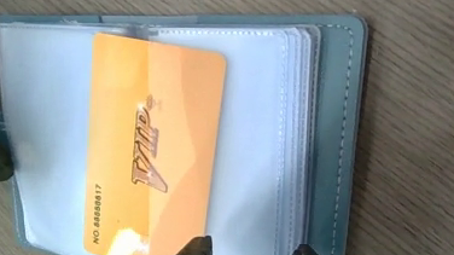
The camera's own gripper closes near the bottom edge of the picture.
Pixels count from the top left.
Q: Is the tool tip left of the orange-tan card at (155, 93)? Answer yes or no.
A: No
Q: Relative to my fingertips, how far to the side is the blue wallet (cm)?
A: 2.1 right
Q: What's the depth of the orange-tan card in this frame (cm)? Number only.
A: 16.0
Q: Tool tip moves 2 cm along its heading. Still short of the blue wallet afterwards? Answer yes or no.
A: Yes
